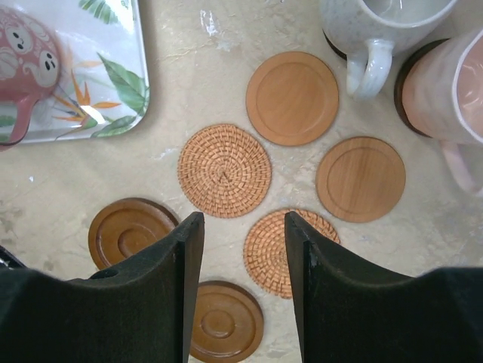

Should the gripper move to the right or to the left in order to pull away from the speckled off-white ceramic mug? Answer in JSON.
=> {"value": "left"}
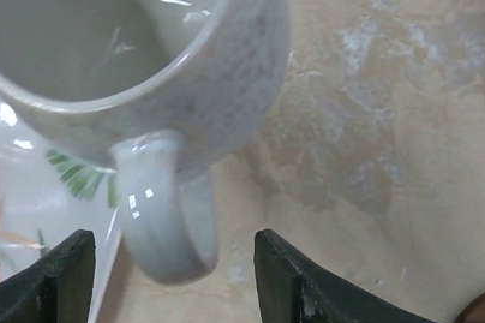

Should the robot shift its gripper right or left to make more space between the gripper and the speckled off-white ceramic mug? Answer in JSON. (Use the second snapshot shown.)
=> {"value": "right"}
